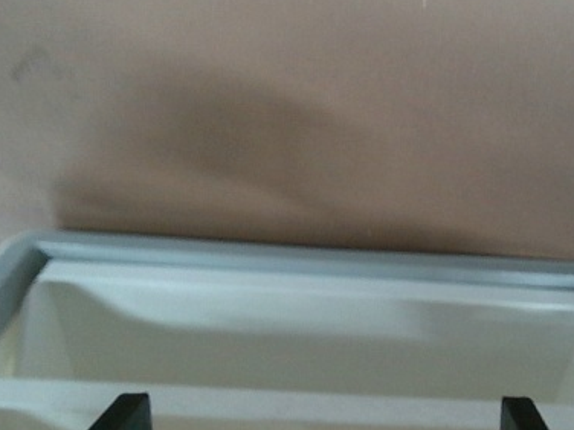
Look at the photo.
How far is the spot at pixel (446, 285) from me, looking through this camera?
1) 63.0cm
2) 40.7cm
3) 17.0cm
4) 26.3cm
4
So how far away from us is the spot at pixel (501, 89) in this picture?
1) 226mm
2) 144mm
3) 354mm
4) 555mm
1
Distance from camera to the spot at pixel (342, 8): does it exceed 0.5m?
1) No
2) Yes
1
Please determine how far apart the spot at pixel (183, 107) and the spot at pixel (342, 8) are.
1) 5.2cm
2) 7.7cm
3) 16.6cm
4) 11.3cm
2
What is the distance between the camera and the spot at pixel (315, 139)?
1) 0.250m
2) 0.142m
1
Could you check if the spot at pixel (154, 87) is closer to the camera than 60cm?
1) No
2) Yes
2
